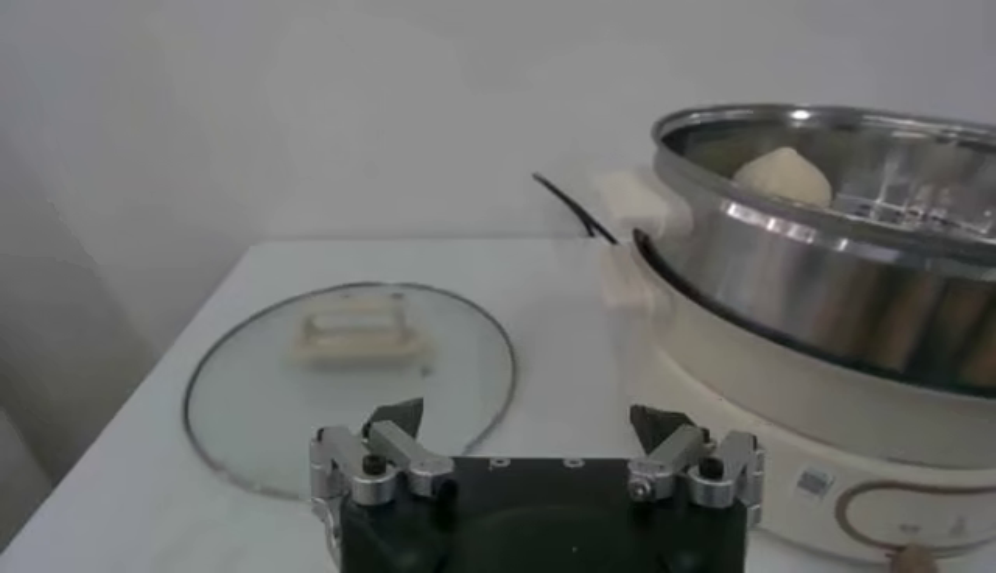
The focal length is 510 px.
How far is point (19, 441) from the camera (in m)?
0.614
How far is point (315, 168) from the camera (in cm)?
61.5
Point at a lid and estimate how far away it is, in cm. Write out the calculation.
Pixel: (350, 349)
Edges: (188, 430), (507, 337)
Apparent span = √((507 − 188)² + (430 − 337)²) = 332 px
True span ≈ 26.8 cm
Distance = focal length × true span ÷ apparent span = 510 × 26.8 ÷ 332 = 41.2 cm
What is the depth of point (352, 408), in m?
0.398
